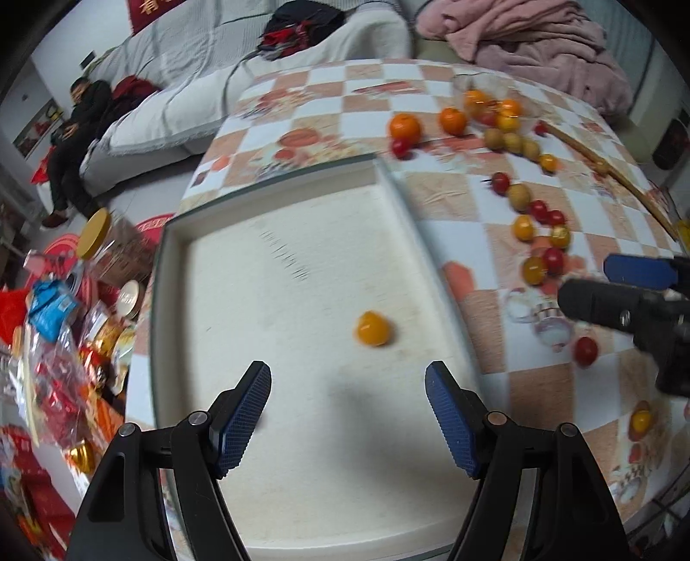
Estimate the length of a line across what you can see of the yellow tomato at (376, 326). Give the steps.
True size ≈ 2.1 cm
Endpoints: (369, 346), (381, 314)
Size in pixels = √((381 − 369)² + (346 − 314)²) = 34 px
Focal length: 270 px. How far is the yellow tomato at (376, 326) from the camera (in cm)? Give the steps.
Distance = focal length × true size ÷ size in pixels = 270 × 2.1 ÷ 34 = 16.7 cm
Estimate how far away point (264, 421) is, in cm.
15.9
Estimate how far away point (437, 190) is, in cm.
22.4
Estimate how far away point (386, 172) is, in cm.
19.7
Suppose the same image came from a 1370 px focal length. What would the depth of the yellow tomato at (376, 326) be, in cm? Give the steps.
Distance = focal length × true size ÷ size in pixels = 1370 × 2.1 ÷ 34 = 84.6 cm
